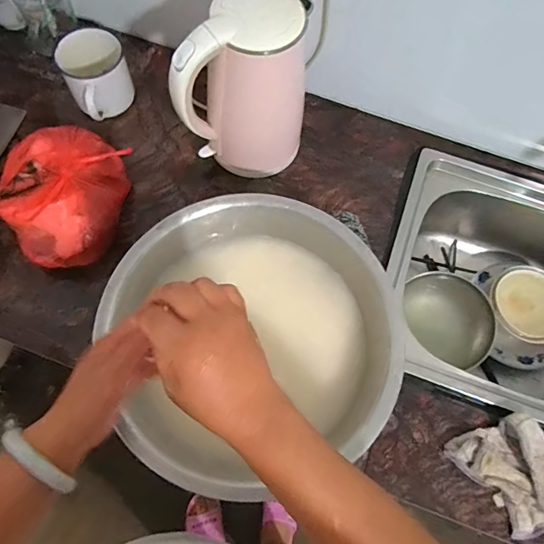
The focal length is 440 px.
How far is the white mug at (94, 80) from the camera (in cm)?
71.5
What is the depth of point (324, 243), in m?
0.517
